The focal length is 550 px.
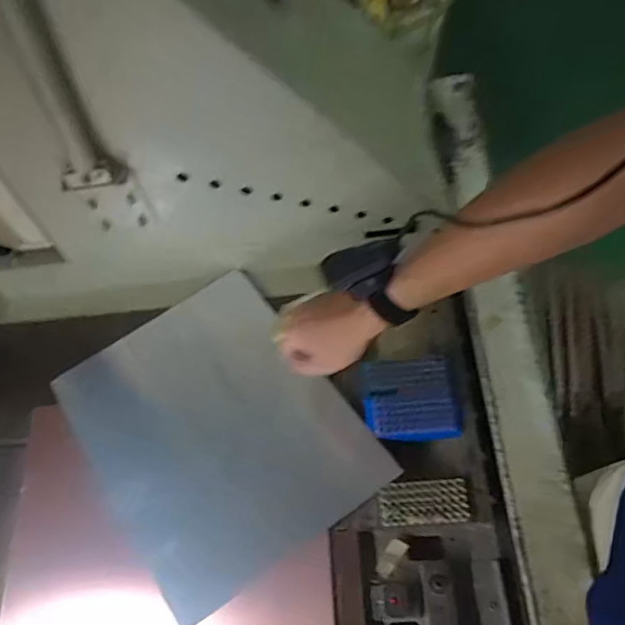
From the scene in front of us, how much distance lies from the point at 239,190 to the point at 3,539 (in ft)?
1.76

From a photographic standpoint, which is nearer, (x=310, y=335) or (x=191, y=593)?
(x=310, y=335)

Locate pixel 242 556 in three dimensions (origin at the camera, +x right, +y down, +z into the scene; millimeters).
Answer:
(-92, 320, 682)

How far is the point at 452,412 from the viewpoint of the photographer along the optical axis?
2.288 feet

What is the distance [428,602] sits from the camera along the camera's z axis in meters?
0.59

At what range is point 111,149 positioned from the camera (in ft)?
2.19

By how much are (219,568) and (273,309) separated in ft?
1.22

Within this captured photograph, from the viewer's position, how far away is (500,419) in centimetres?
64.8

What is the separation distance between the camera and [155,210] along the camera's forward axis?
739 mm

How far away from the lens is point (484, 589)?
2.029 ft

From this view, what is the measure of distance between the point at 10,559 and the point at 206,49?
626mm

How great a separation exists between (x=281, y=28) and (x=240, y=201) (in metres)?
0.20

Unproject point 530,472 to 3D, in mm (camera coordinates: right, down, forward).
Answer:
(246, 182, 609)

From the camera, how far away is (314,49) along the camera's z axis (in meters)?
0.72

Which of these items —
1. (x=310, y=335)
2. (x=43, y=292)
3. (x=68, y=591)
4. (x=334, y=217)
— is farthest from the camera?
(x=43, y=292)

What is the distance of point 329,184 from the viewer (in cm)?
73.5

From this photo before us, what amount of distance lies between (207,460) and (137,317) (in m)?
0.25

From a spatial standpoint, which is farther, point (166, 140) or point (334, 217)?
point (334, 217)

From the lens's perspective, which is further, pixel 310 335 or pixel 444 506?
pixel 444 506

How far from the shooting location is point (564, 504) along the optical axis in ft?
1.94

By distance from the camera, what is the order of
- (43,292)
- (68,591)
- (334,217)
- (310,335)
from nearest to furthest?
1. (310,335)
2. (68,591)
3. (334,217)
4. (43,292)

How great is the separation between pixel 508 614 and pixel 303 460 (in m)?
0.33

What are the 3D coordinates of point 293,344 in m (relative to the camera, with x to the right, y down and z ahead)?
(-0.021, 0.036, 0.578)
